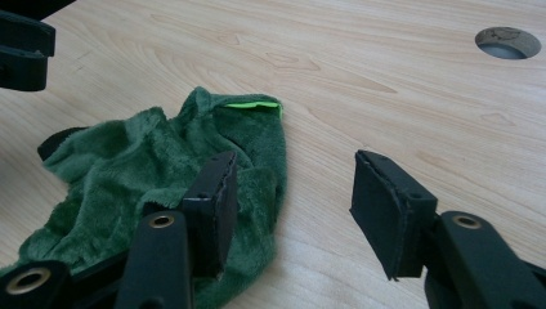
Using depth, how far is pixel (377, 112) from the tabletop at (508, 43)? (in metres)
Approximately 0.148 metres
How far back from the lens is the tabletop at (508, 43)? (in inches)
Approximately 9.9 inches
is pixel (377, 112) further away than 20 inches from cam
Nope
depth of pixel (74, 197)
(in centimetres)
Approximately 19.0 centimetres
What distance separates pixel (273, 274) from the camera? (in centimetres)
Approximately 16.3 centimetres
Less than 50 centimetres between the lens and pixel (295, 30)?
Yep
